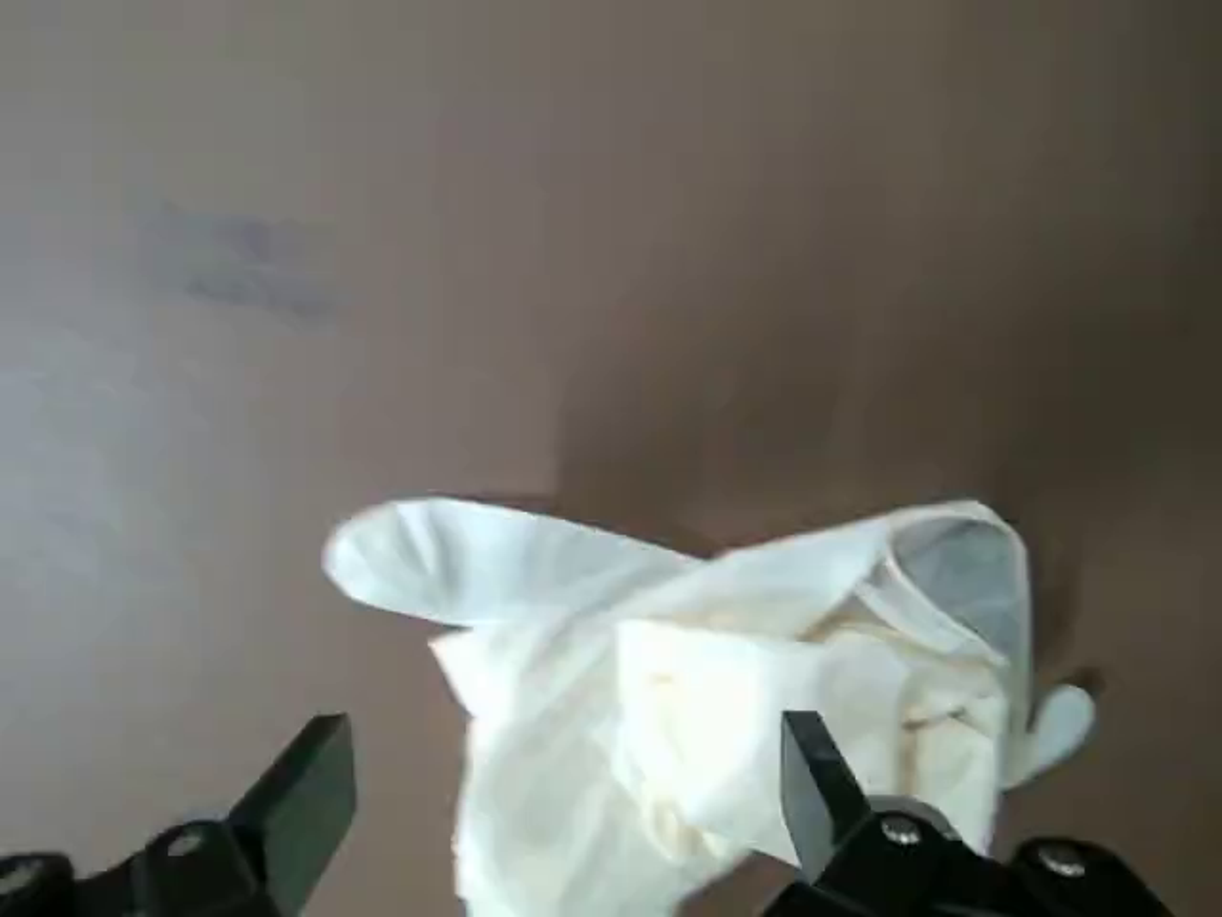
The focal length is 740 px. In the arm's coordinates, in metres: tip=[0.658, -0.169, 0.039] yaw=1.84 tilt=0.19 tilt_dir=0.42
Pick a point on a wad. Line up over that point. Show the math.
Wad: at (726, 669)
Where the gripper would land: (575, 649)
Gap right in the picture ≈ 0.035 m
Gap up in the picture ≈ 0.002 m
Picture right, in the arm's axes = (cos(yaw), sin(yaw)) = (cos(1.84), sin(1.84)) = (-0.266, 0.964)
Picture up, in the arm's axes = (-sin(yaw), cos(yaw)) = (-0.964, -0.266)
Move = gap right × picture right + gap up × picture up = 0.035 × (-0.266, 0.964) + 0.002 × (-0.964, -0.266) = (-0.011, 0.033) m
Goal = tip + move = (0.658, -0.169) + (-0.011, 0.033) = (0.647, -0.136) m
Length of the move = √((-0.011)² + 0.033²) = 0.035 m
Lined up before moving (within 0.02 m)? 0.035 ≥ 0.02, so no
